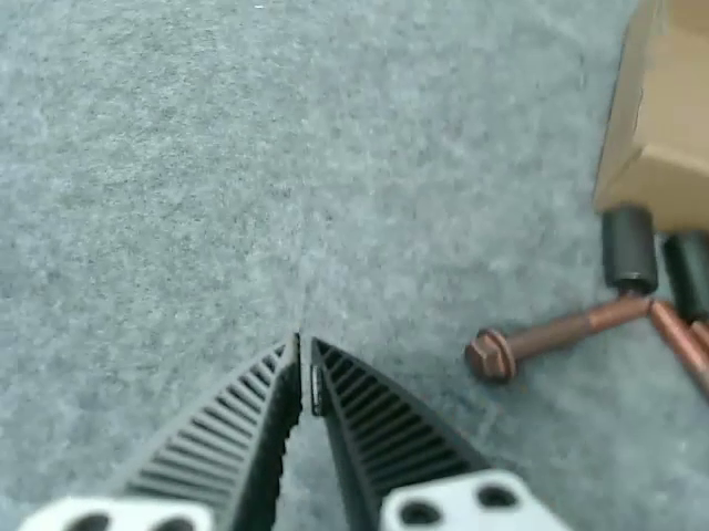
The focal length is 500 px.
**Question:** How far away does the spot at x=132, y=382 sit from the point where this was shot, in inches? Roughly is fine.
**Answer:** 7

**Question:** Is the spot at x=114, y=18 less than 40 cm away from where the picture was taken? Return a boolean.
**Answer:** true

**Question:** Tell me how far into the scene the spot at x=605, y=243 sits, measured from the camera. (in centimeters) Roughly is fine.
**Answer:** 19

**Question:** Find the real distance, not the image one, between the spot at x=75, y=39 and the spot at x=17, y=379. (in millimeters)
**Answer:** 172

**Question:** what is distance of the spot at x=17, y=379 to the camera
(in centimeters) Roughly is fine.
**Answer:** 17

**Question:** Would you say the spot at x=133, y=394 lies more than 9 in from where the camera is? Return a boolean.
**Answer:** false

